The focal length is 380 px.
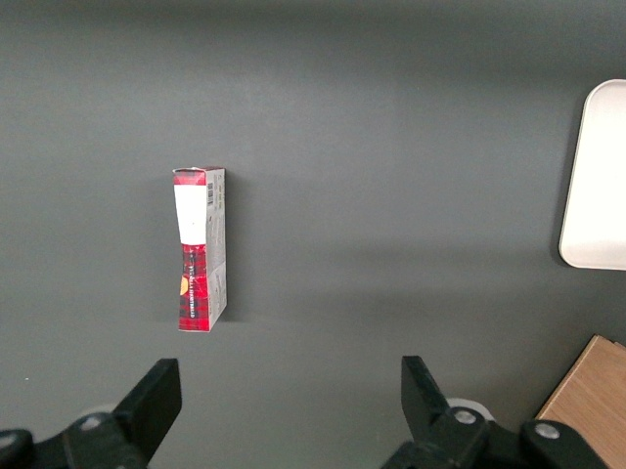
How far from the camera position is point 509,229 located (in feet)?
1.764

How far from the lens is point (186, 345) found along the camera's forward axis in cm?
56.9

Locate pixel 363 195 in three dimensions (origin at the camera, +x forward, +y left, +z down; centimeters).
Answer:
(52.6, -6.6, -6.1)

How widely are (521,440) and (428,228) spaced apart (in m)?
0.460

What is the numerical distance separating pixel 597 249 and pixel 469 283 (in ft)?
0.614

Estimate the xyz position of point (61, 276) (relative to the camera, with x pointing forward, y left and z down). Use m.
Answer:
(0.543, 0.367, 0.053)

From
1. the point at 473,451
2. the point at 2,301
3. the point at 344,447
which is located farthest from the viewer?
the point at 344,447

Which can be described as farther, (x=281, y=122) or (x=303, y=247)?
(x=303, y=247)

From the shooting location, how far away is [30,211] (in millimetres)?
524

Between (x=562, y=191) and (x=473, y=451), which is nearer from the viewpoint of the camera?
(x=473, y=451)

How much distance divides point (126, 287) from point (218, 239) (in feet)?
0.558

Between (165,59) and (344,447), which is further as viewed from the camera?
(344,447)

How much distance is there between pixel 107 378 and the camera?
579 mm

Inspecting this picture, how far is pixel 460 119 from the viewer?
50.6 cm

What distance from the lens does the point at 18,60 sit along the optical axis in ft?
1.592

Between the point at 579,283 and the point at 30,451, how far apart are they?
0.653 metres

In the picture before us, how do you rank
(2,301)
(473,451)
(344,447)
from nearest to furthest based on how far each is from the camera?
(473,451)
(2,301)
(344,447)

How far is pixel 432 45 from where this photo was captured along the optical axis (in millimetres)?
486

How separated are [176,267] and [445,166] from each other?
40.6cm

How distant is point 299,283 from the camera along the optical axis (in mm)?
551

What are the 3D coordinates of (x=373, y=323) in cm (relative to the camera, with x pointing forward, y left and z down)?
(56.6, -8.6, 12.6)

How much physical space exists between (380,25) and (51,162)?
473 mm

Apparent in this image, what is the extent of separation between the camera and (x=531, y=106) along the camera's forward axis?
50.3 cm
